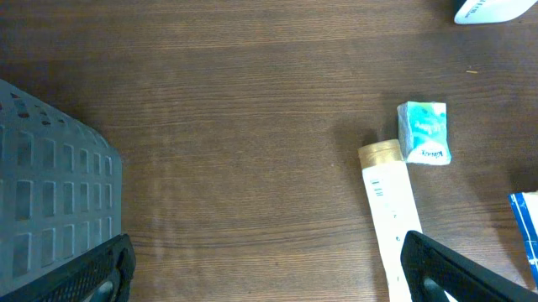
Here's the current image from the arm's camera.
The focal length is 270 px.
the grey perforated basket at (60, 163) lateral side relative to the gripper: left
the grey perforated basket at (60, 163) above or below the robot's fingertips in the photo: above
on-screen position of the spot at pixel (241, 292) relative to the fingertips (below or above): below
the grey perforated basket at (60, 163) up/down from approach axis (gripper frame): down 34 mm
